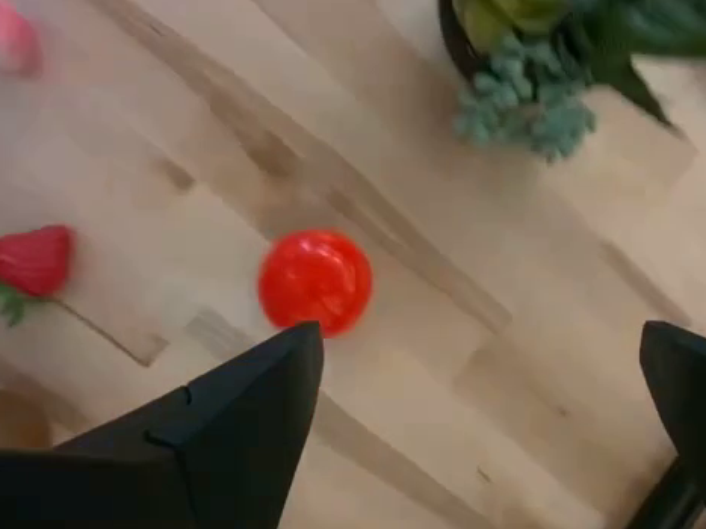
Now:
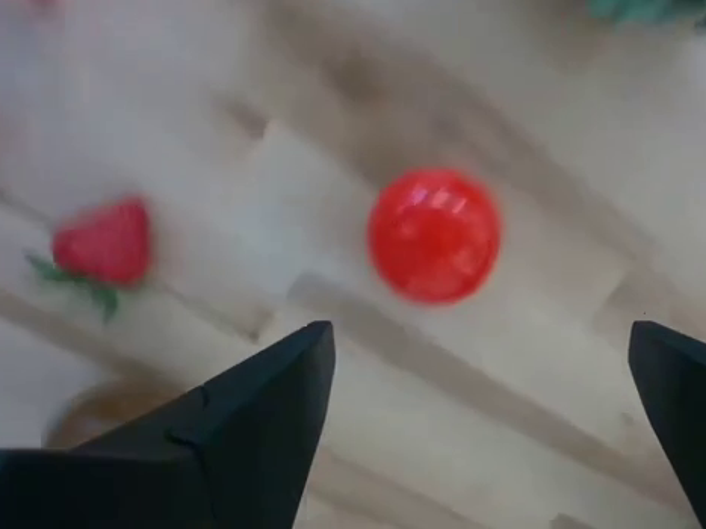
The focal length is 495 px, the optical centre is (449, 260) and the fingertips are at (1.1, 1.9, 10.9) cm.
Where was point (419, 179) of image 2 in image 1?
[306, 235]
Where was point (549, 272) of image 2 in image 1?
[417, 332]
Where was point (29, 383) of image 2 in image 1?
out of view
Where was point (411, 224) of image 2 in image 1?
[294, 269]
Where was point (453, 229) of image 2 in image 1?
[328, 276]
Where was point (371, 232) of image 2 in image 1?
[261, 274]
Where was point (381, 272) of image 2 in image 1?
[267, 310]
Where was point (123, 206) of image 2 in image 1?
[52, 232]
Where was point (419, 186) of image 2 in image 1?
[304, 240]
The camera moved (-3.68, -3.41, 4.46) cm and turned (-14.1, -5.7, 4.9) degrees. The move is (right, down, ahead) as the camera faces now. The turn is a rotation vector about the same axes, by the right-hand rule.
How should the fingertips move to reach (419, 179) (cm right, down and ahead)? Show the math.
Same point in image 1: (306, 235)
Lens distortion: small
Corrected for the turn = (306, 235) rotated by (14.1, 5.7, -4.9) degrees = (347, 122)
Shift in x = 347 − 419 = -72 px
Pixels from centre = 347 − 449 = -102 px
Depth = (focal length × move right − pixels from centre × move ahead) / shift = (495 × (-3.68) − (-102) × 4.46) / (-72) = (-1821.6 − (-454.92)) / (-72) = -1366.68 / (-72) = 19.0 cm
Right of the camera = (x − centre x) × depth / focal length = (419 − 449) × 19.0 / 495 = -1.2 cm
Down from the camera = (y − centre y) × depth / focal length = (179 − 260) × 19.0 / 495 = -3.1 cm
Offset = (right, down, depth) − fingertips = (-1.2, -3.1, 19.0) − (1.1, 1.9, 10.9) = (-2.3, -5.0, 8.1) cm
Between the fingers? no
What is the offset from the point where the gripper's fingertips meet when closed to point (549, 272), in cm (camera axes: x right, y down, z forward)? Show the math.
Same point in image 1: (417, 332)
Lens distortion: small
Corrected for the turn = (417, 332) rotated by (14.1, 5.7, -4.9) degrees = (468, 210)
Shift in x = 468 − 549 = -81 px
Pixels from centre = 468 − 449 = 19 px
Depth = (focal length × move right − pixels from centre × move ahead) / shift = (495 × (-3.68) − 19 × 4.46) / (-81) = (-1821.6 − 84.74) / (-81) = -1906.34 / (-81) = 23.5 cm
Right of the camera = (x − centre x) × depth / focal length = (549 − 449) × 23.5 / 495 = 4.7 cm
Down from the camera = (y − centre y) × depth / focal length = (272 − 260) × 23.5 / 495 = 0.6 cm
Offset = (right, down, depth) − fingertips = (4.7, 0.6, 23.5) − (1.1, 1.9, 10.9) = (3.6, -1.3, 12.6) cm
Between the fingers? no
